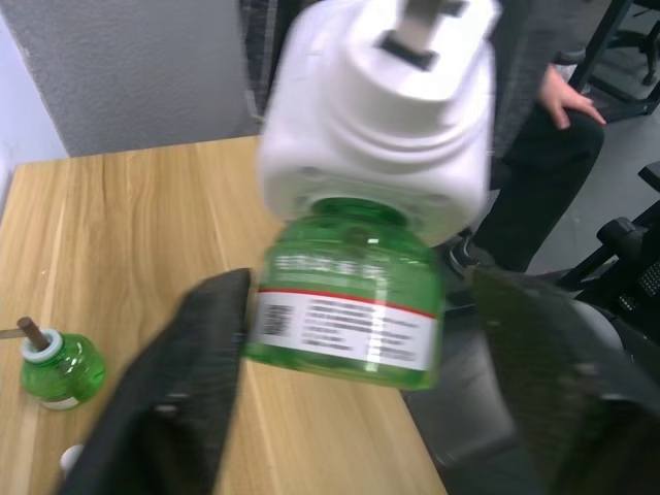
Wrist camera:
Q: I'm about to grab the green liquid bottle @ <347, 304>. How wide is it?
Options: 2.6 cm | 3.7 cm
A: 3.7 cm
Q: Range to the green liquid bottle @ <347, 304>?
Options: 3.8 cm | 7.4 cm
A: 7.4 cm
